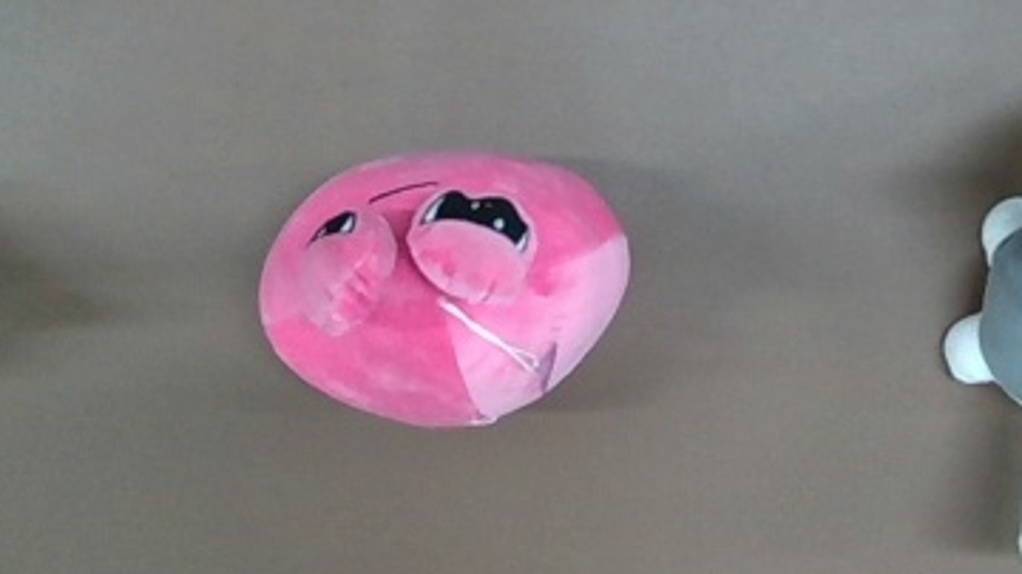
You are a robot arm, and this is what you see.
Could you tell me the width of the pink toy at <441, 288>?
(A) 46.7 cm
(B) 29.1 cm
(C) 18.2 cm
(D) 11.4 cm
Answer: (C) 18.2 cm
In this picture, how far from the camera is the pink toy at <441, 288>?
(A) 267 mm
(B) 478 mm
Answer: (B) 478 mm
